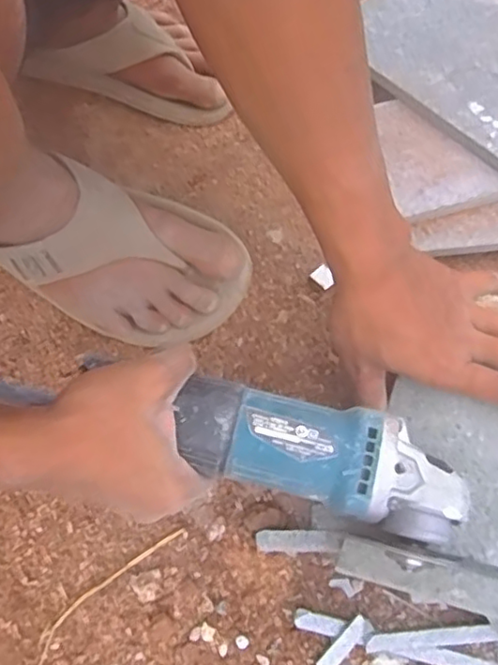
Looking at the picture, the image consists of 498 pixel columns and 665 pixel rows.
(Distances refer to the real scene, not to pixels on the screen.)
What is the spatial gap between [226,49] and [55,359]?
290 millimetres

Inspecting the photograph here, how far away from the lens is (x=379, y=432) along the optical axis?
1.197 ft

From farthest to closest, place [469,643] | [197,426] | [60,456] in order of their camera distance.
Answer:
[469,643] > [197,426] > [60,456]

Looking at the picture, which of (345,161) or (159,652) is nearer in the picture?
(345,161)

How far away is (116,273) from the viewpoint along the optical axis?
47.3 centimetres

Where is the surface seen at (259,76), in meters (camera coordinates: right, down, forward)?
(0.005, -0.133, 0.316)

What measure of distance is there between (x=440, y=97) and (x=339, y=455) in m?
0.360

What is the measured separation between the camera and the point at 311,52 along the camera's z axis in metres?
0.305

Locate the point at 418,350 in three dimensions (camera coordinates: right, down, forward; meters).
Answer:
(0.110, 0.011, 0.405)

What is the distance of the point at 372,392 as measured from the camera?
435mm

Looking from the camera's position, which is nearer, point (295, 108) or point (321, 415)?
point (295, 108)

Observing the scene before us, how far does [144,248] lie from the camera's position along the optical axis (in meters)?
0.459

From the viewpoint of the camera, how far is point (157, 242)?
18.13 inches

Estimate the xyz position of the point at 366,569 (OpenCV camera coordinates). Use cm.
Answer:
(7.9, 16.0, 42.2)

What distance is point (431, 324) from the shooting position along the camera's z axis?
40.6 centimetres

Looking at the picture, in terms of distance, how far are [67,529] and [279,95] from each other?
1.167ft

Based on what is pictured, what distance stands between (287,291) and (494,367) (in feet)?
0.576

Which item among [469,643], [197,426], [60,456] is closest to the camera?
[60,456]

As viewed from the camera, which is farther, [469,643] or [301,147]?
[469,643]

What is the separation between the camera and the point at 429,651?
444mm

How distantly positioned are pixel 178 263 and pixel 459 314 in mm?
209

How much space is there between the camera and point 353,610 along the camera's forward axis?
1.503 feet

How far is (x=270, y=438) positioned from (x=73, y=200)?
0.746 ft
